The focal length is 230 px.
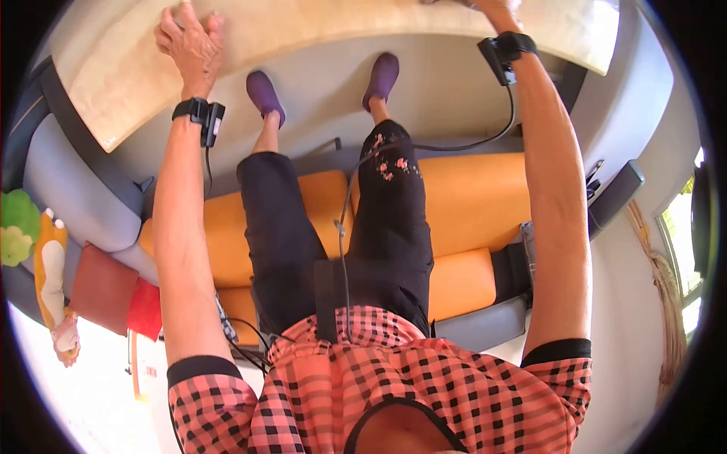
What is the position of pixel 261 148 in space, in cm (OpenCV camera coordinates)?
(-27.5, -19.9, 61.7)

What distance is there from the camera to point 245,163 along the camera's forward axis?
21.50 inches

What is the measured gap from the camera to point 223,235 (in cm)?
105.0

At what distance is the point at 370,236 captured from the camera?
47.2 cm

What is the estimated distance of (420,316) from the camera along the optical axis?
412 millimetres

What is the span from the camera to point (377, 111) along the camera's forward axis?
2.386ft

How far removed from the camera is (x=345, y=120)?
974 mm

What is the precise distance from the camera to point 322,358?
0.192 metres

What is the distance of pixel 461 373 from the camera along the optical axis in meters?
0.153

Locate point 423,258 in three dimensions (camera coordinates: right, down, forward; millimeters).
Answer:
(143, 90, 472)

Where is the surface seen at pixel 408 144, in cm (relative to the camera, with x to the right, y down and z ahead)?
(14.6, -19.9, 60.8)

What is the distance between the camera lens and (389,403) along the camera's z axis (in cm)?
13.3
